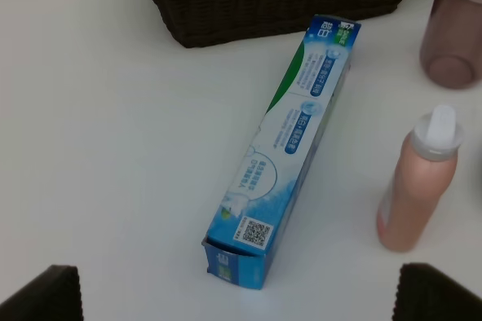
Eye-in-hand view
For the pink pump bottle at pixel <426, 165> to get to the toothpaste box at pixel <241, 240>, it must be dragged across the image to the left.
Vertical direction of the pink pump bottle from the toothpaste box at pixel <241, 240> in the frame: up
